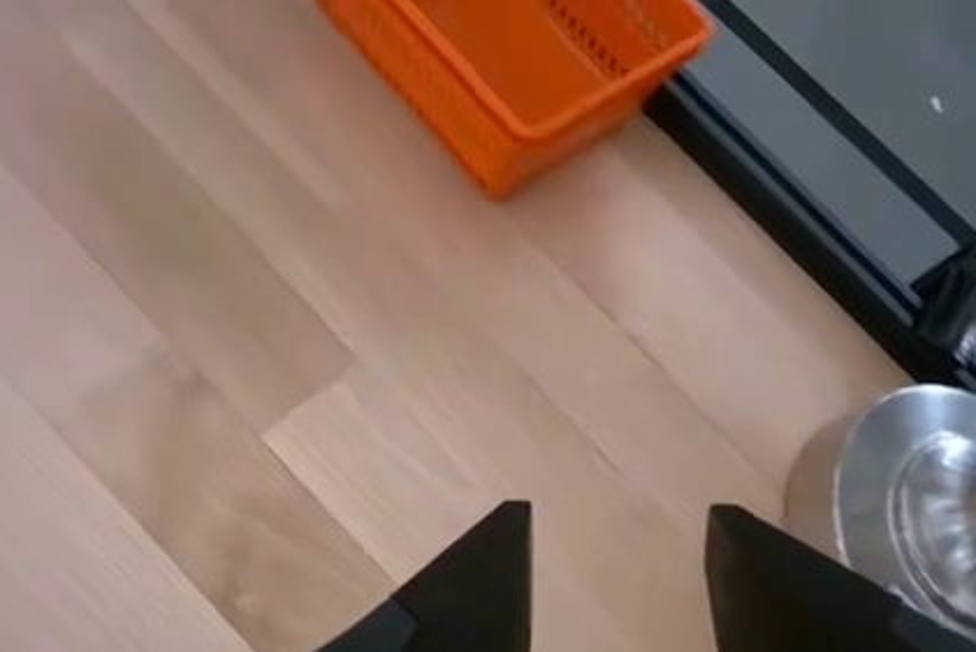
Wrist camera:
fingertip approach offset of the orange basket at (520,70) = 30.6cm.
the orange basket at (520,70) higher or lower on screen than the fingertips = Higher.
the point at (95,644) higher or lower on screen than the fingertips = Lower.
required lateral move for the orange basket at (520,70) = Left.
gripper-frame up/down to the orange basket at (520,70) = Up by 8.5cm.
